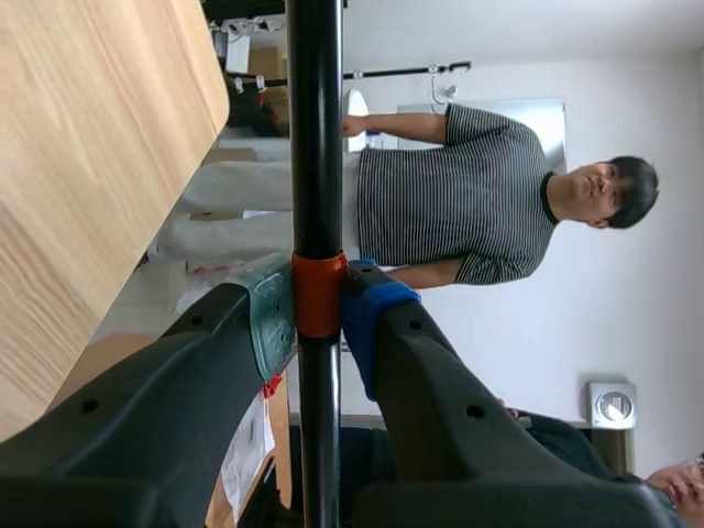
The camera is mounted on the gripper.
**Question:** Determine whether point (406,165) is positioned farther from the camera than point (363,103).
**Answer:** no

**Question:** Where along the depth axis is point (135,286), counting from the camera? Use centimeters.
**Answer:** about 166 centimetres

**Question:** Give me the depth of point (626,256). Use centimeters.
**Answer:** about 231 centimetres

**Question:** How far into the scene is point (108,101), counting from the camera? Use centimeters.
**Answer:** about 38 centimetres

**Question:** Estimate depth: point (279,95). Use centimeters.
**Answer:** about 234 centimetres

